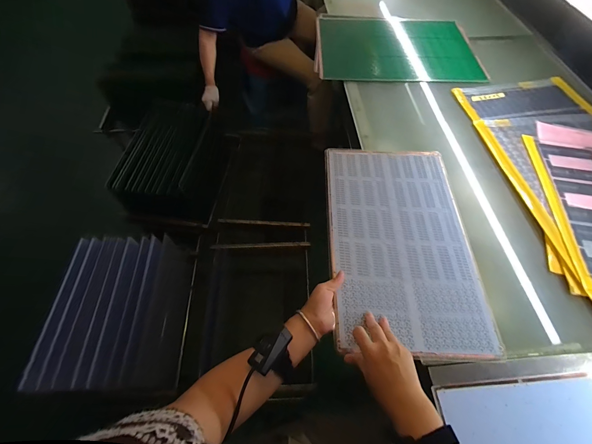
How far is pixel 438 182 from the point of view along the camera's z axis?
0.710 metres

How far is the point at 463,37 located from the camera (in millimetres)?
1049

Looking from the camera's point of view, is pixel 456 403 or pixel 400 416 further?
pixel 456 403

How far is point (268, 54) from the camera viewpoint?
4.874 ft

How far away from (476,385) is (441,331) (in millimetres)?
96

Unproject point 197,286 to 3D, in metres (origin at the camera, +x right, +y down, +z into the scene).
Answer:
(-0.371, 0.242, 1.072)

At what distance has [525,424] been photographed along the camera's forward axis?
46.4 centimetres

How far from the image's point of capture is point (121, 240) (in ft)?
3.128

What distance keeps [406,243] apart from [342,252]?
0.145 m

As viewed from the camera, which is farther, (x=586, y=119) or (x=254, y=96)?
(x=254, y=96)

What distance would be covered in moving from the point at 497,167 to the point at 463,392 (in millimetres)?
577

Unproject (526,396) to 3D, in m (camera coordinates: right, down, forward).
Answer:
(0.387, 0.293, 0.477)

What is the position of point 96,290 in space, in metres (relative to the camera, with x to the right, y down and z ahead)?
(-0.599, 0.205, 0.855)

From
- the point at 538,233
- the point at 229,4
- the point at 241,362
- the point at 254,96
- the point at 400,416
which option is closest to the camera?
the point at 400,416

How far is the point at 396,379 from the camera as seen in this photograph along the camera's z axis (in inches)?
15.49

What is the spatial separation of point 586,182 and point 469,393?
2.036 ft

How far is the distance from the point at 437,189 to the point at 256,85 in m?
1.286

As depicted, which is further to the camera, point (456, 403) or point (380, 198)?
point (380, 198)

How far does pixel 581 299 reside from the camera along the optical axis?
56.6 cm

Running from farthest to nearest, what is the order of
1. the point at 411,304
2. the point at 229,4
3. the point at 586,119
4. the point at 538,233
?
the point at 229,4
the point at 586,119
the point at 538,233
the point at 411,304

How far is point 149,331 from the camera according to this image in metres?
0.846

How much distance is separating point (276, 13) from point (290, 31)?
0.397 feet

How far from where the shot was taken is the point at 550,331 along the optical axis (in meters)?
0.827
